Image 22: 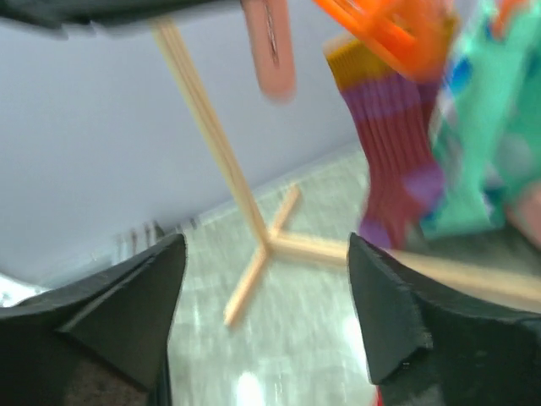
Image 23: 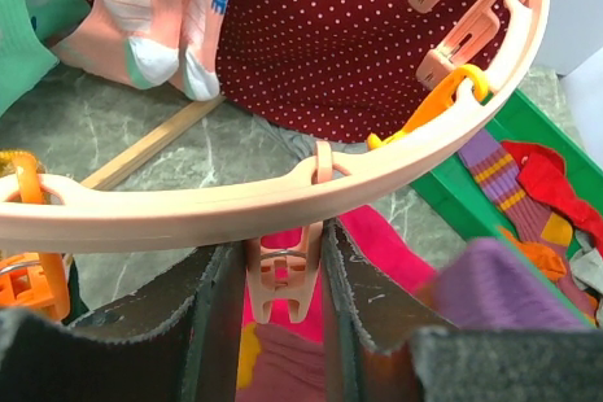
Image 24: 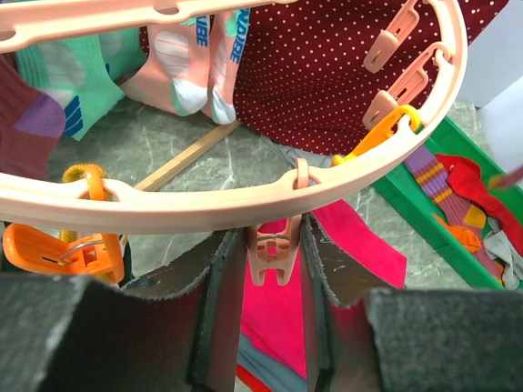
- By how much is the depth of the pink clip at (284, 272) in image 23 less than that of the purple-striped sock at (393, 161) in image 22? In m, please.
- 0.221 m.
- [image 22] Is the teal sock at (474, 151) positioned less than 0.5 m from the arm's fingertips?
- Yep.
